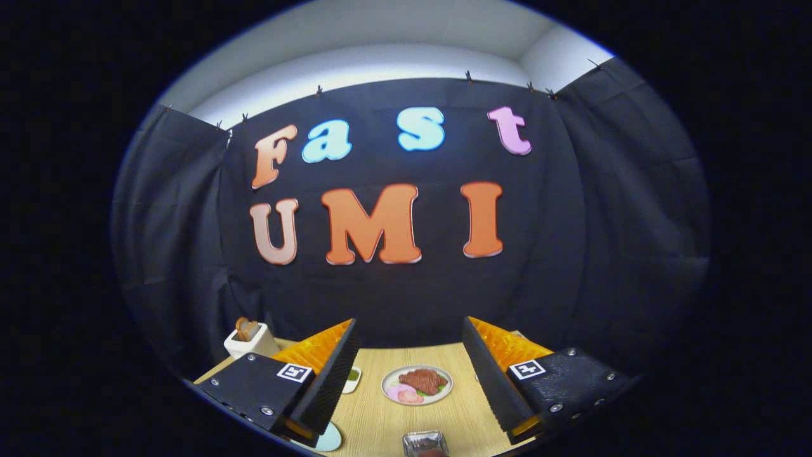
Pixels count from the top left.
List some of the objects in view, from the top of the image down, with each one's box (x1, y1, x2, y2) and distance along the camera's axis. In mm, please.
light blue letter: [396, 107, 444, 151]; 692 mm
pink letter: [488, 107, 531, 156]; 683 mm
light blue letter: [302, 119, 352, 163]; 704 mm
orange letter: [252, 124, 297, 190]; 715 mm
orange letter: [461, 182, 503, 258]; 726 mm
orange letter: [322, 184, 422, 265]; 720 mm
orange letter: [249, 199, 298, 265]; 737 mm
brown steak: [399, 373, 438, 395]; 432 mm

